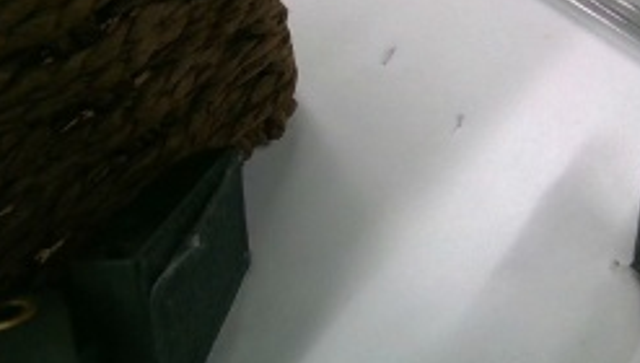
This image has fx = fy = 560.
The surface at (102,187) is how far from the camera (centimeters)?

8.7 centimeters

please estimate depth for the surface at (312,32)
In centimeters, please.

12.5 centimeters

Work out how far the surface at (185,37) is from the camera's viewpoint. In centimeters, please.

8.1 centimeters

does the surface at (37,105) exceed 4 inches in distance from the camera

No

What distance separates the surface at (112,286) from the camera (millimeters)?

62 millimeters

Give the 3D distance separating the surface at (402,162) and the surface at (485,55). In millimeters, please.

32 millimeters

